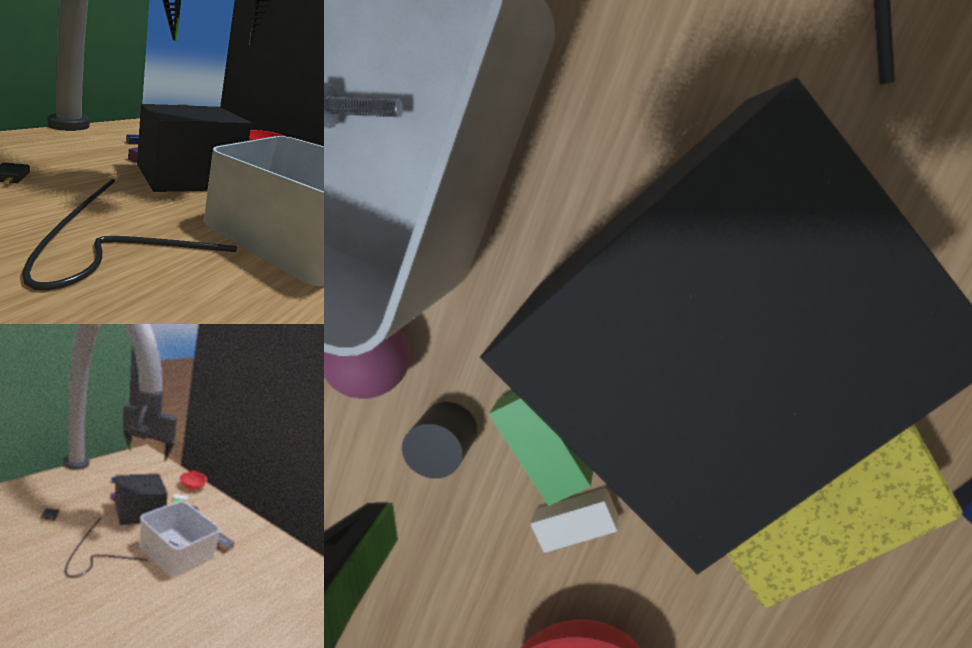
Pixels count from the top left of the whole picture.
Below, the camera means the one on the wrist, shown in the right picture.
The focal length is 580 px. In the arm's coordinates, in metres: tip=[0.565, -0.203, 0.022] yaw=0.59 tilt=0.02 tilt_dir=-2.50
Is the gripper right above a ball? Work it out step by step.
Ball: pixel (369, 368)
Spot straight below the gripper: (683, 327)
Gap right in the image ≈ -0.140 m
Gap up in the image ≈ -0.038 m
Image right, in the arm's axes = (cos(yaw), sin(yaw)) = (cos(0.59), sin(0.59)) = (0.831, 0.556)
Image up, in the arm's axes = (-sin(yaw), cos(yaw)) = (-0.556, 0.831)
Move = gap right * image right + gap up * image up = -0.140 * (0.831, 0.556) + (-0.038) * (-0.556, 0.831) = (-0.095, -0.109) m
Target = tip + move = (0.565, -0.203) + (-0.095, -0.109) = (0.470, -0.312) m
Distance to move = sqrt((-0.095)^2 + (-0.109)^2) = 0.145 m
Lined up (within 0.02 m)? 0.145 >= 0.02, so no
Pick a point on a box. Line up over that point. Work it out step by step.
Box: pixel (743, 331)
Spot straight below the gripper: (683, 327)
Gap right in the image ≈ 0.020 m
Gap up in the image ≈ -0.001 m
Image right, in the arm's axes = (cos(yaw), sin(yaw)) = (cos(0.59), sin(0.59)) = (0.831, 0.556)
Image up, in the arm's axes = (-sin(yaw), cos(yaw)) = (-0.556, 0.831)
Move = gap right * image right + gap up * image up = 0.020 * (0.831, 0.556) + (-0.001) * (-0.556, 0.831) = (0.017, 0.010) m
Target = tip + move = (0.565, -0.203) + (0.017, 0.010) = (0.582, -0.193) m
Distance to move = sqrt(0.017^2 + 0.010^2) = 0.01972 m
Lined up before moving (within 0.02 m)? 0.01972 < 0.02, so yes
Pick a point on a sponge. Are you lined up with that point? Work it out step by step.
Sponge: pixel (850, 522)
Spot straight below the gripper: (683, 327)
Gap right in the image ≈ 0.082 m
Gap up in the image ≈ -0.118 m
Image right, in the arm's axes = (cos(yaw), sin(yaw)) = (cos(0.59), sin(0.59)) = (0.831, 0.556)
Image up, in the arm's axes = (-sin(yaw), cos(yaw)) = (-0.556, 0.831)
Move = gap right * image right + gap up * image up = 0.082 * (0.831, 0.556) + (-0.118) * (-0.556, 0.831) = (0.134, -0.052) m
Target = tip + move = (0.565, -0.203) + (0.134, -0.052) = (0.699, -0.255) m
Distance to move = sqrt(0.134^2 + (-0.052)^2) = 0.144 m
Lined up (within 0.02 m)? 0.144 >= 0.02, so no
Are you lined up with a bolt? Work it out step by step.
Bolt: pixel (334, 106)
Spot straight below the gripper: (683, 327)
Gap right in the image ≈ -0.148 m
Gap up in the image ≈ 0.076 m
Image right, in the arm's axes = (cos(yaw), sin(yaw)) = (cos(0.59), sin(0.59)) = (0.831, 0.556)
Image up, in the arm's axes = (-sin(yaw), cos(yaw)) = (-0.556, 0.831)
Move = gap right * image right + gap up * image up = -0.148 * (0.831, 0.556) + 0.076 * (-0.556, 0.831) = (-0.165, -0.019) m
Target = tip + move = (0.565, -0.203) + (-0.165, -0.019) = (0.400, -0.222) m
Distance to move = sqrt((-0.165)^2 + (-0.019)^2) = 0.166 m
Lined up (within 0.02 m)? 0.166 >= 0.02, so no
